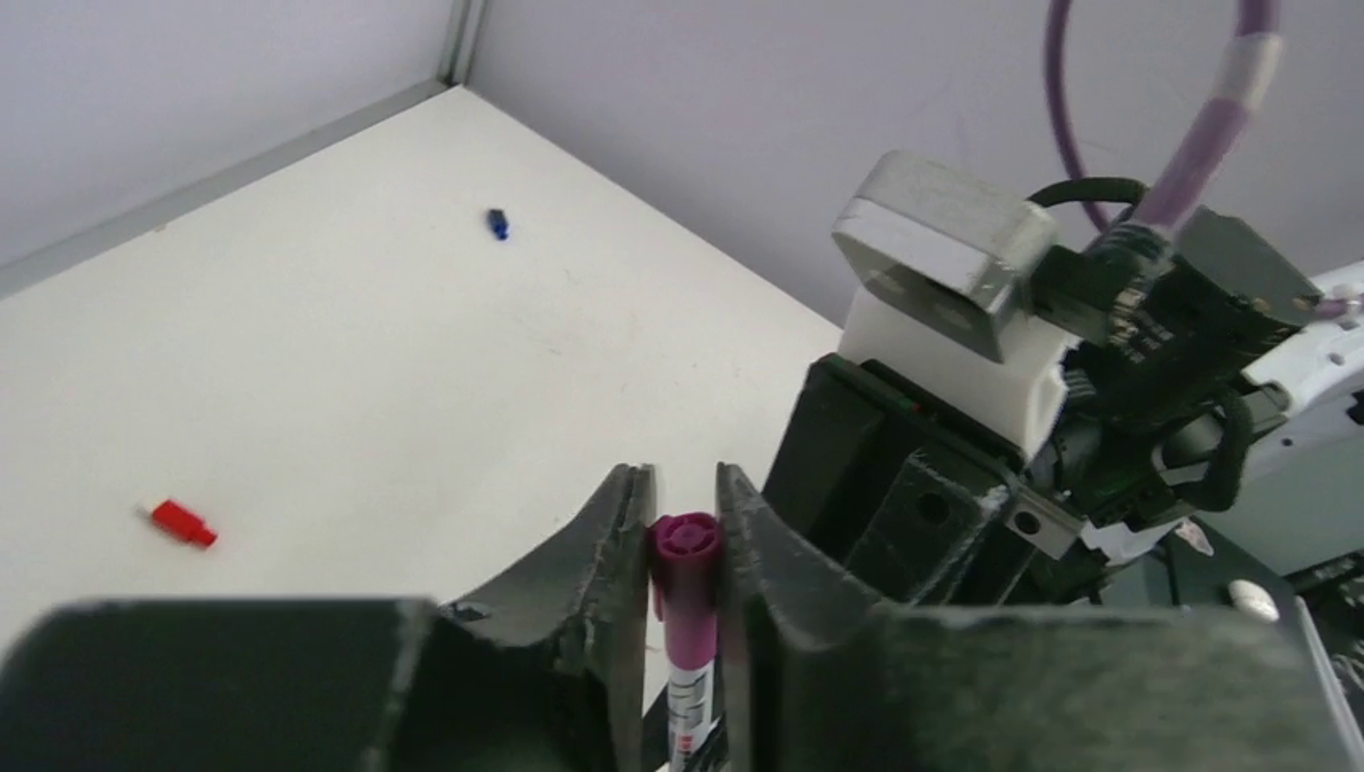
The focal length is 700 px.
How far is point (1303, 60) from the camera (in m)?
0.599
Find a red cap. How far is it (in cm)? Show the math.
Position in the image: (182, 521)
Edges: (155, 508), (213, 542)
Apparent size = √((213 − 155)² + (542 − 508)²) = 67 px
Actual size ≈ 3.6 cm
Depth = focal length × actual size / apparent size = 700 × 3.6 / 67 = 37.6 cm
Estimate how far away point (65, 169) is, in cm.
45.4
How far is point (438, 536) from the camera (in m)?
0.457
